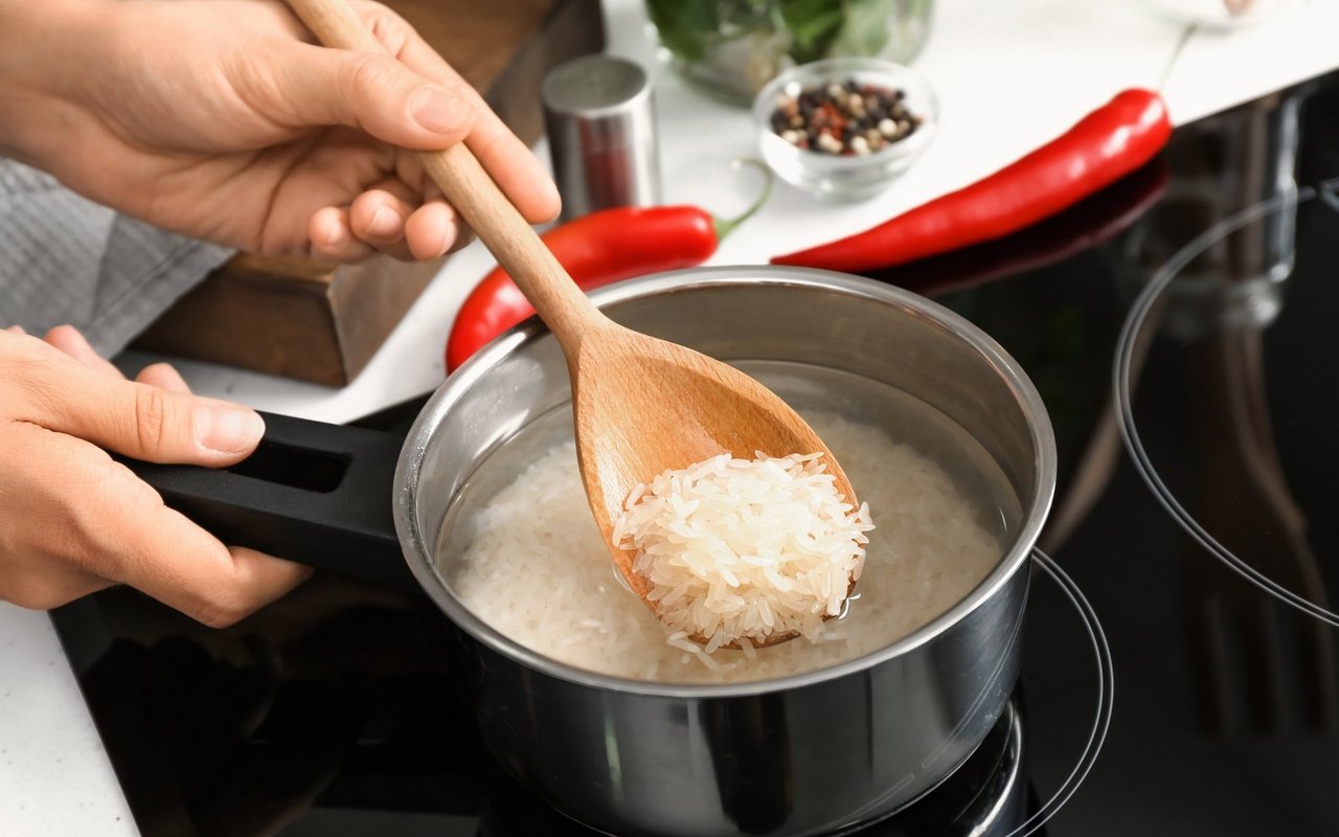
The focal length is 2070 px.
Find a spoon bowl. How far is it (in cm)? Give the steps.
Location: (668, 425)
Endpoints: (572, 385), (854, 502)
Span in the image = √((854 - 572)² + (502 - 385)²) = 305 px
Actual span ≈ 7.8 cm
Depth = focal length · actual span / span in the image = 2070 · 7.8 / 305 = 52.9 cm
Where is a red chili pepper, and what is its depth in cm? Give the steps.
Location: (1010, 189)
Endpoints: (774, 262), (1167, 119)
Span in the image = √((1167 - 774)² + (262 - 119)²) = 418 px
Actual span ≈ 13.3 cm
Depth = focal length · actual span / span in the image = 2070 · 13.3 / 418 = 65.9 cm
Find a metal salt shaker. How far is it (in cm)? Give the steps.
Location: (602, 134)
Endpoints: (589, 55), (612, 205)
Span in the image = √((612 - 589)² + (205 - 55)²) = 152 px
Actual span ≈ 5.0 cm
Depth = focal length · actual span / span in the image = 2070 · 5.0 / 152 = 68.1 cm
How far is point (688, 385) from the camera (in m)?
0.53
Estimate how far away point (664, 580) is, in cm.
49.6
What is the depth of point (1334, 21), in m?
0.75
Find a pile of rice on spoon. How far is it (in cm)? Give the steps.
Location: (744, 549)
Endpoints: (615, 541), (864, 549)
Span in the image = √((864 - 615)² + (549 - 541)²) = 249 px
Actual span ≈ 6.0 cm
Depth = focal length · actual span / span in the image = 2070 · 6.0 / 249 = 49.9 cm
